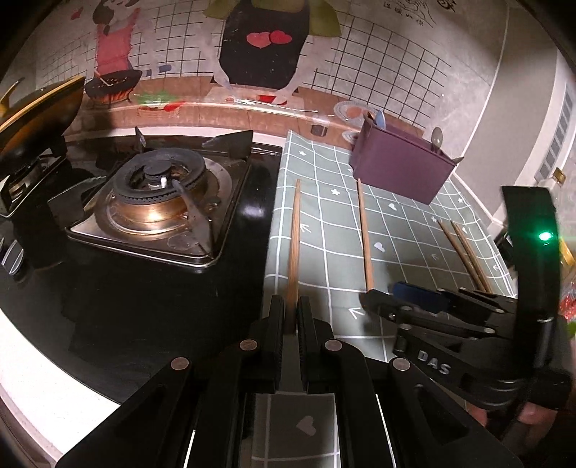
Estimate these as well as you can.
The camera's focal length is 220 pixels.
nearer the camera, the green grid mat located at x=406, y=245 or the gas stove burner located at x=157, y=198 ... gas stove burner
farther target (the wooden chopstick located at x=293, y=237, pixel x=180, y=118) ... pixel x=180, y=118
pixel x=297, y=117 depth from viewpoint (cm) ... 40
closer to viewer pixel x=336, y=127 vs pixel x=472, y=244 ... pixel x=472, y=244
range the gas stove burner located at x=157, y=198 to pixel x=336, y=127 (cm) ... 38
